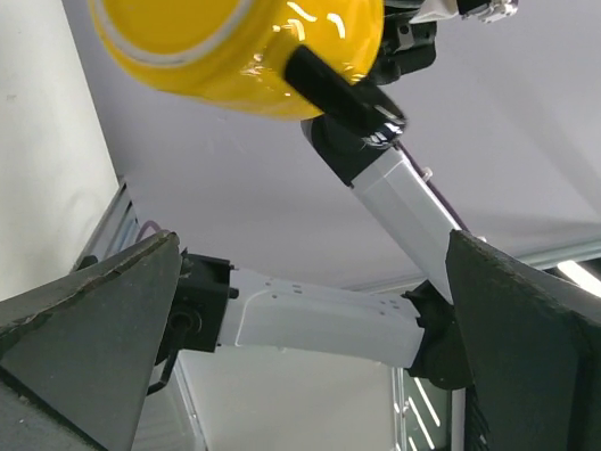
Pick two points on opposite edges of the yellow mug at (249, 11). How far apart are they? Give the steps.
Actual size ~ 10.9 cm
Endpoints: (91, 11), (383, 11)
Size in the image = 383 - 91 = 292 px
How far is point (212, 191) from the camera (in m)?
0.699
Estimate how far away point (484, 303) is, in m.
0.113
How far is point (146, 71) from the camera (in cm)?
14.2
